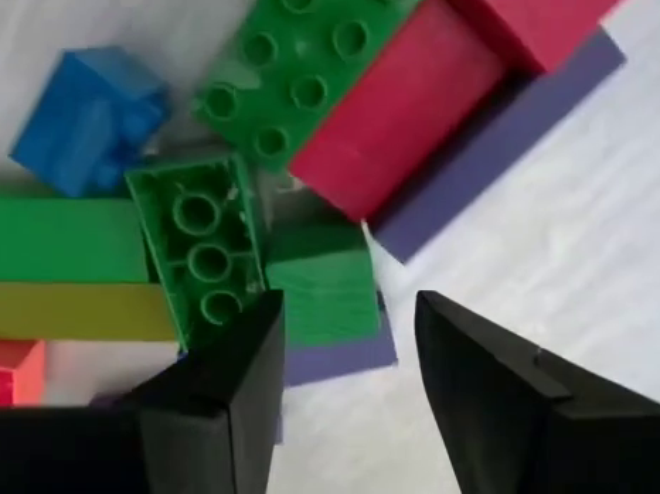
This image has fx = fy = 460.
**Cutting away the image from the top down, is the purple bar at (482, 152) gone before the small green block at (319, 27)?
(a) yes (b) no**
b

**If I put my fingers on the left side of the blue block at (101, 111), from the camera's view, are they between the blue block at (101, 111) and the small green block at (319, 27)?
(a) yes (b) no**
b

**If you counted objects on each side of the photo's vertical midline, which side's count, right or left, would leave out the purple bar?
(a) right (b) left**
b

**From the camera's viewpoint, on which side of the blue block at (101, 111) is the purple bar located: left or right?
(a) left (b) right**
b

